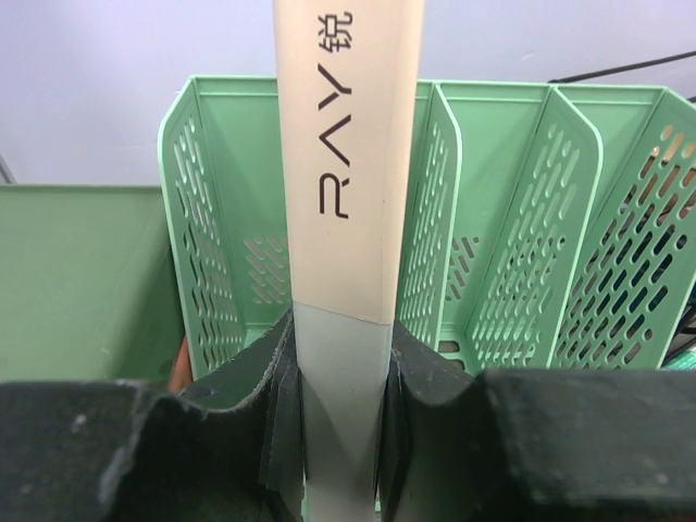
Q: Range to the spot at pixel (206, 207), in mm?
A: 291mm.
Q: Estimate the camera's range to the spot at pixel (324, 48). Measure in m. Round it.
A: 0.06m.
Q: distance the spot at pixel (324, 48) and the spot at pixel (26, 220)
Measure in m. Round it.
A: 0.25m.
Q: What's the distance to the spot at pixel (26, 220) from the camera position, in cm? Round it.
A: 24cm.
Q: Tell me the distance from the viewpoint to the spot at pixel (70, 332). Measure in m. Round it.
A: 0.18m.
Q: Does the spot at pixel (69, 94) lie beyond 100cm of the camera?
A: No.
